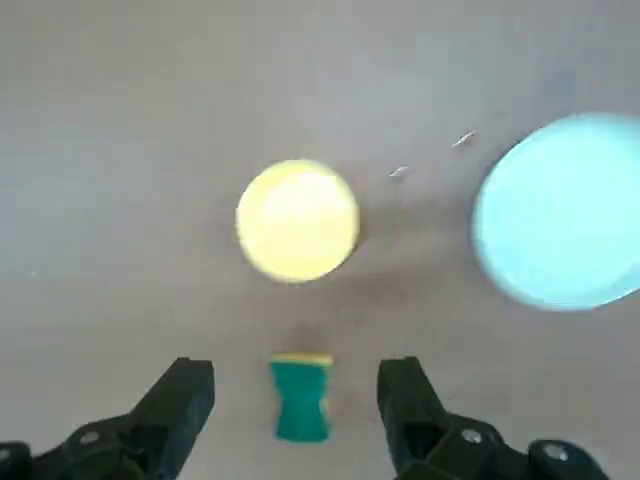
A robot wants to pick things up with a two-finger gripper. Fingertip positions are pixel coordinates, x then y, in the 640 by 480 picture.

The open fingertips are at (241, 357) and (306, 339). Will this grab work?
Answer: No

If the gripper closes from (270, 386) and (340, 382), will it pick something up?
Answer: Yes

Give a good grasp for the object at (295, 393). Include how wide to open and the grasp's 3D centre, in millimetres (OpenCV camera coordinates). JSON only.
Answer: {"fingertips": [[275, 396], [334, 400]], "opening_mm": 74, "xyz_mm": [-23, 189, 472]}

